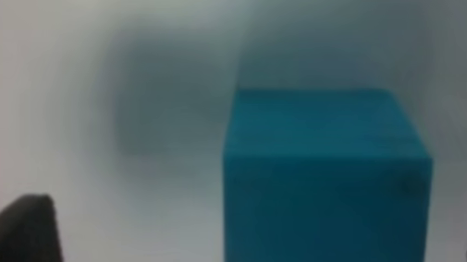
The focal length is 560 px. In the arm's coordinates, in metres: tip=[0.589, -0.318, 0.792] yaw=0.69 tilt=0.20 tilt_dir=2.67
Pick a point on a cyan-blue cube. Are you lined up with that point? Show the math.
Cyan-blue cube: at (326, 184)
Going straight down, the gripper lands at: (253, 214)
Gap right in the picture ≈ 0.015 m
Gap up in the picture ≈ 0.011 m
Picture right, in the arm's axes = (cos(yaw), sin(yaw)) = (cos(0.69), sin(0.69)) = (0.771, 0.637)
Picture up, in the arm's axes = (-sin(yaw), cos(yaw)) = (-0.637, 0.771)
Move = gap right × picture right + gap up × picture up = 0.015 × (0.771, 0.637) + 0.011 × (-0.637, 0.771) = (0.005, 0.018) m
Target = tip + move = (0.589, -0.318) + (0.005, 0.018) = (0.594, -0.300) m
Distance to move = √(0.005² + 0.018²) = 0.019 m
Lined up (within 0.02 m)? 0.019 < 0.02, so yes
